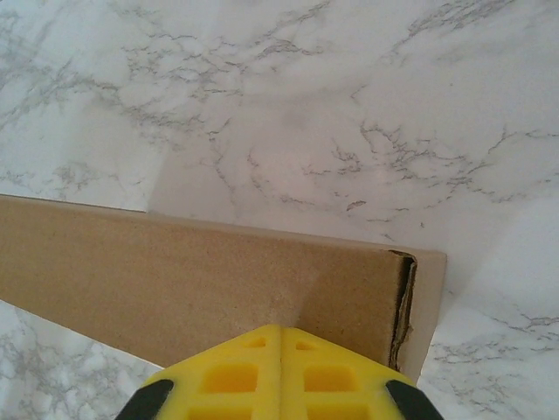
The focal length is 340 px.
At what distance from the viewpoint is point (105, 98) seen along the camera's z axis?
1.379 feet

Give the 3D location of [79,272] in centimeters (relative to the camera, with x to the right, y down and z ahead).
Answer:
(-8.7, 2.6, 14.9)

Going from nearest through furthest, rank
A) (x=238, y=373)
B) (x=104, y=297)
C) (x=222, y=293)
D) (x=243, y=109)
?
(x=238, y=373), (x=222, y=293), (x=104, y=297), (x=243, y=109)

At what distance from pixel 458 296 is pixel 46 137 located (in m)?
0.528

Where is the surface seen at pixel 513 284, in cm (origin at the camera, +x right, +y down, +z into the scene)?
(14.0, 4.3, 20.4)

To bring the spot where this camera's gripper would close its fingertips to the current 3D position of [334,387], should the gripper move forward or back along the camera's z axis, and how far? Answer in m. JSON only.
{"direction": "back", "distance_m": 0.021}

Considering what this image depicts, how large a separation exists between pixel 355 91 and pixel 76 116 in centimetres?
37.0

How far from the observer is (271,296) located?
99 mm

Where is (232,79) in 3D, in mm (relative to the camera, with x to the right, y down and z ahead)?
(-45, -128, 328)

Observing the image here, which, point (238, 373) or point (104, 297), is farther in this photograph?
point (104, 297)

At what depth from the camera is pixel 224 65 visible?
1.104ft

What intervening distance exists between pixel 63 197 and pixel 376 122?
39.2cm

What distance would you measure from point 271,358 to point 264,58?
297 millimetres

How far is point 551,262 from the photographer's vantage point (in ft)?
0.646

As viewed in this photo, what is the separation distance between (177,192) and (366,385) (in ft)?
1.004

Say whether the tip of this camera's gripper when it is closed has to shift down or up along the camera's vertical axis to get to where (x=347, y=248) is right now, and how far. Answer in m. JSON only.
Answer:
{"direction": "up", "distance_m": 0.027}

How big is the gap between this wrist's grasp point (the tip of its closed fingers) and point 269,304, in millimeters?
12

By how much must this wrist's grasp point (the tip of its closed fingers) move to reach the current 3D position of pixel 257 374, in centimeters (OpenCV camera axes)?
(-0.5, -0.4, -2.5)

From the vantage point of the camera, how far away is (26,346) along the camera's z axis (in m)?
0.424

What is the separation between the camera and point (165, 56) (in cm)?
37.9

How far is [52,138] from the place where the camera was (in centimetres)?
46.2

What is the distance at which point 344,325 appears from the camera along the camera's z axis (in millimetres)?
88

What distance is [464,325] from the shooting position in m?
0.212

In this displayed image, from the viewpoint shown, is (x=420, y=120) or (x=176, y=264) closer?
(x=176, y=264)

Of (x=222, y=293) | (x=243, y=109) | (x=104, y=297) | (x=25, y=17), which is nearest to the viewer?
(x=222, y=293)

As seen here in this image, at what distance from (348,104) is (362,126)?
0.076ft
